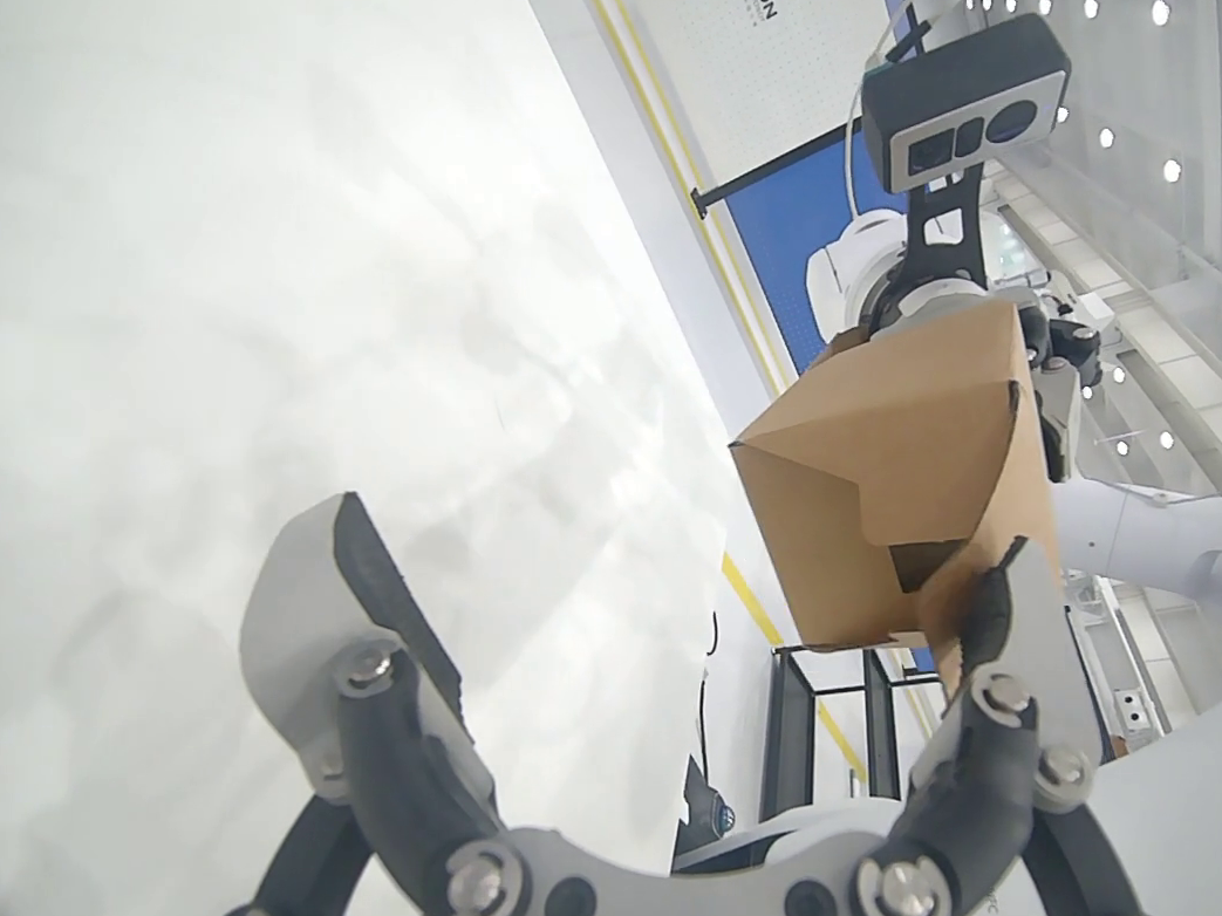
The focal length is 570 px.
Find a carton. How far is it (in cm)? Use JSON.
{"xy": [896, 470], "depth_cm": 13.5}
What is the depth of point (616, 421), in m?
0.457
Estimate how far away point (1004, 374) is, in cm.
12.9
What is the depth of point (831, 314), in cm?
34.8
